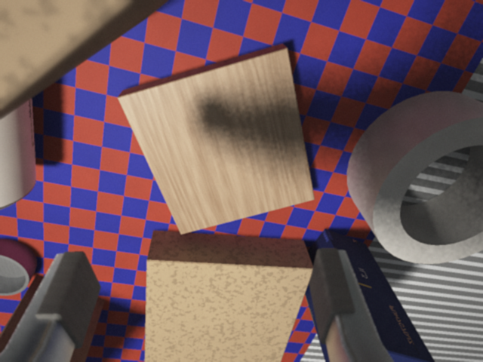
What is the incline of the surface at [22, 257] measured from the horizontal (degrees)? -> 88
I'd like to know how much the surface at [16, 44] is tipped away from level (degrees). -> 0
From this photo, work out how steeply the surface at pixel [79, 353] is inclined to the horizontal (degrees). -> 90
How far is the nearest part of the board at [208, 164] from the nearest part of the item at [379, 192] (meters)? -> 0.029
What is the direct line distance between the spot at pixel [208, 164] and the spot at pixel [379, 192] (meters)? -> 0.109
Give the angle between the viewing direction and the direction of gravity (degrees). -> 31
